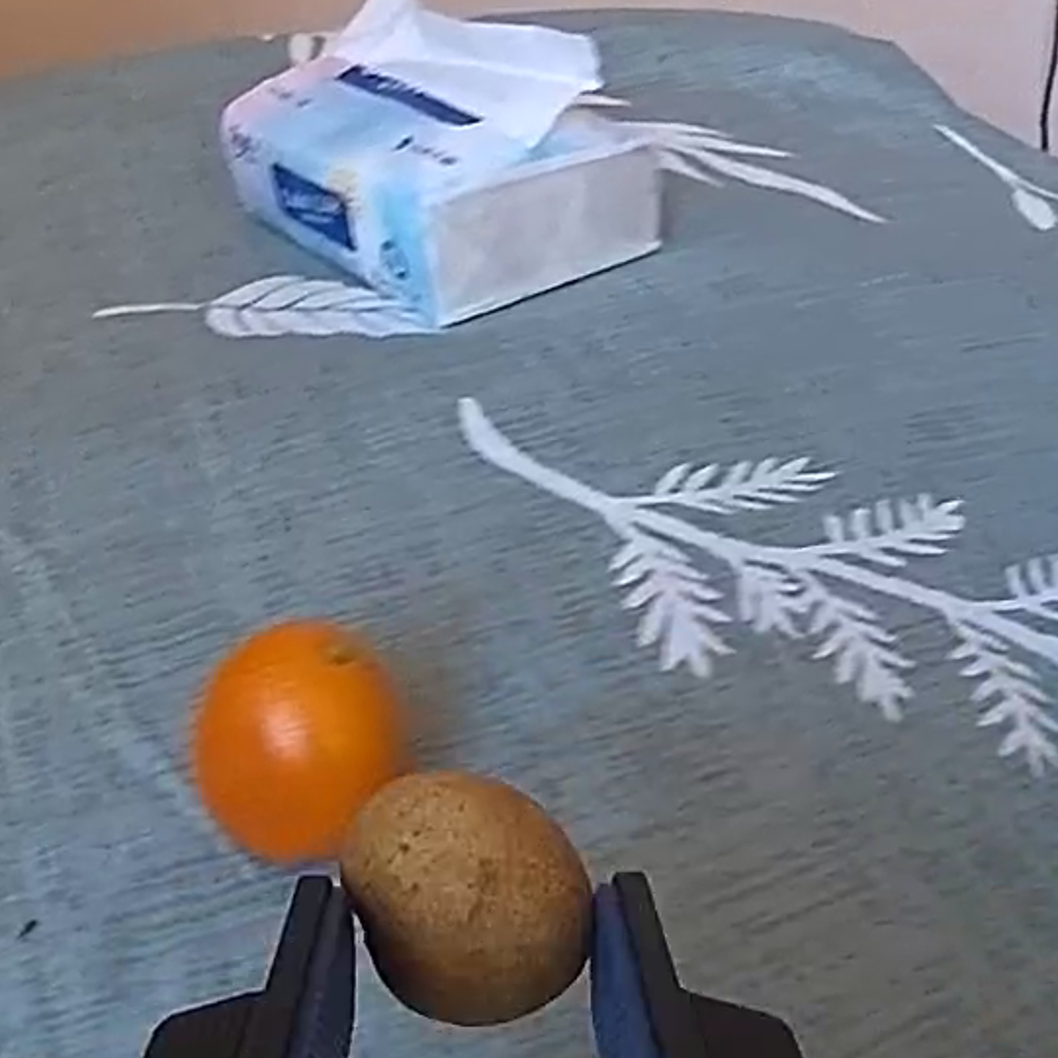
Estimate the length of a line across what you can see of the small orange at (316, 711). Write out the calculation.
Real size ≈ 4.0 cm
Edges: (220, 827), (370, 647)
Size in pixels = √((370 − 220)² + (827 − 647)²) = 234 px
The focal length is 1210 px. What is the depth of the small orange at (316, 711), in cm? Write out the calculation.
Depth = focal length × real size / size in pixels = 1210 × 4.0 / 234 = 20.7 cm
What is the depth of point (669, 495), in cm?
28.5
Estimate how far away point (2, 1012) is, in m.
0.186
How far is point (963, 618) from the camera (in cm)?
25.3
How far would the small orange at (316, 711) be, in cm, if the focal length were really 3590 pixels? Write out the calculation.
Depth = focal length × real size / size in pixels = 3590 × 4.0 / 234 = 61.4 cm
